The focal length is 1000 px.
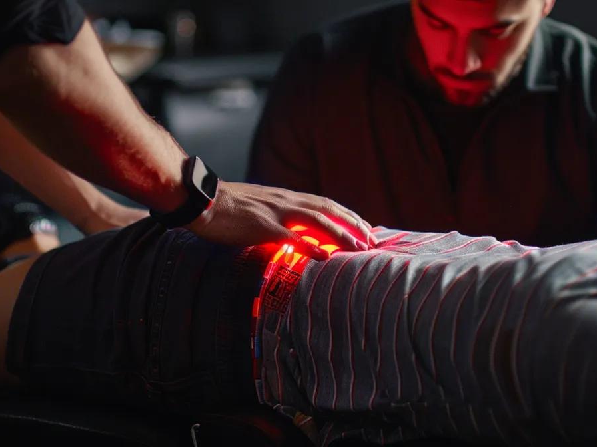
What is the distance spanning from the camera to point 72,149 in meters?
1.08

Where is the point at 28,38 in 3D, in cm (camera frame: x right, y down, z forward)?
(-27, -19, 102)

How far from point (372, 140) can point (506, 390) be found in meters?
0.93

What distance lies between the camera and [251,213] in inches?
46.4

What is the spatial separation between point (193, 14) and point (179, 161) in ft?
11.7

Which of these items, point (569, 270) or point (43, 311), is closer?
point (569, 270)

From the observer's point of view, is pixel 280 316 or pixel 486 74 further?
pixel 486 74

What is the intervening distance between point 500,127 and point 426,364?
82 centimetres

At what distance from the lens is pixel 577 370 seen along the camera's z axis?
0.89m

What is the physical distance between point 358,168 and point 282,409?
0.81 meters

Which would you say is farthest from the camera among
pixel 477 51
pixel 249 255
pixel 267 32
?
pixel 267 32

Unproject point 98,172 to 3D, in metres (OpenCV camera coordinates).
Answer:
(-0.22, -0.06, 1.10)

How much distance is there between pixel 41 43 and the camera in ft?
3.38

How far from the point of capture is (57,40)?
105 cm

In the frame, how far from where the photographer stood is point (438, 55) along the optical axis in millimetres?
1642

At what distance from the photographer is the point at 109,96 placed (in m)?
1.09

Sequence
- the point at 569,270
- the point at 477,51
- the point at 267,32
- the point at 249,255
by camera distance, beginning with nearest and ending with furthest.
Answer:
the point at 569,270
the point at 249,255
the point at 477,51
the point at 267,32

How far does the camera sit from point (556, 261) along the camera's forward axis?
1.00m

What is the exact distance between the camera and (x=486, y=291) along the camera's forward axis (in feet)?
3.30

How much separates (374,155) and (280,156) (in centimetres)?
17

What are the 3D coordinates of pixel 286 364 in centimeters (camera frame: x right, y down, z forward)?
(-1, 16, 113)

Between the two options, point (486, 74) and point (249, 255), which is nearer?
point (249, 255)

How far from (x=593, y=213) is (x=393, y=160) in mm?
370
